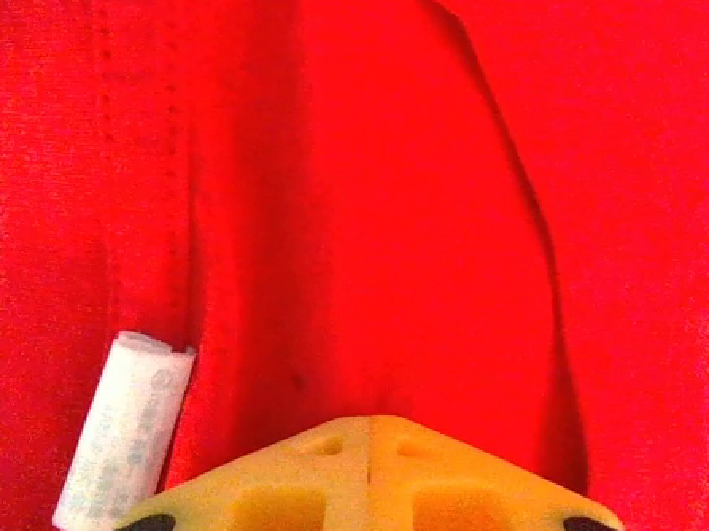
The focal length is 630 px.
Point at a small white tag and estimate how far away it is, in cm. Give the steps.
Location: (145, 377)
Edges: (83, 426), (166, 454)
Size in the image = √((166 - 83)² + (454 - 426)²) = 88 px
True size ≈ 1.1 cm
Depth = focal length × true size / size in the image = 630 × 1.1 / 88 = 7.9 cm
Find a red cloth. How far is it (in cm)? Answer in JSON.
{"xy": [258, 145], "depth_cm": 8.8}
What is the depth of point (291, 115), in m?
0.088
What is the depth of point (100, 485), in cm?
8.0
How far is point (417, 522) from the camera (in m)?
0.071
